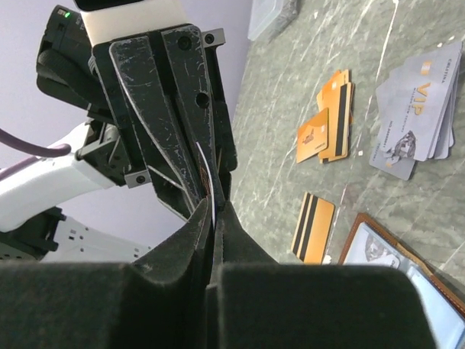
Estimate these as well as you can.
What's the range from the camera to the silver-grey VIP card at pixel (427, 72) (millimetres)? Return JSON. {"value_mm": 270}
